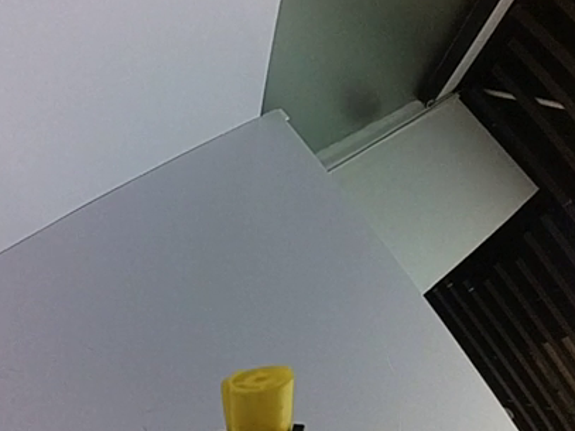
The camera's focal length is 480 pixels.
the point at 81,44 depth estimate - 56.4 cm
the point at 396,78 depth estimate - 150.6 cm
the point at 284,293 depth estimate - 87.8 cm
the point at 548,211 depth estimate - 178.4 cm
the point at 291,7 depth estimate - 89.1 cm
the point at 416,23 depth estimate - 125.9 cm
